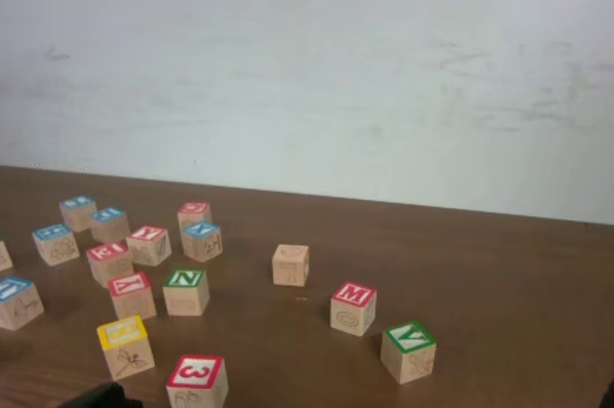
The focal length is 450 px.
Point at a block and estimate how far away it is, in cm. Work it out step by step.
Location: (196, 381)
Edges: (167, 386), (228, 389)
Size in pixels = √((228 - 167)² + (389 - 386)²) = 61 px
Real size ≈ 4.1 cm
Distance = focal length · real size / size in pixels = 450 · 4.1 / 61 = 30.2 cm
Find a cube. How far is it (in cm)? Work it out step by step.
Location: (126, 349)
Edges: (117, 320), (135, 372)
Size in pixels = √((135 - 117)² + (372 - 320)²) = 55 px
Real size ≈ 4.1 cm
Distance = focal length · real size / size in pixels = 450 · 4.1 / 55 = 33.5 cm
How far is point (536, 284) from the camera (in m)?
0.46
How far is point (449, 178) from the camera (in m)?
0.60
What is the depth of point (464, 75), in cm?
53.5
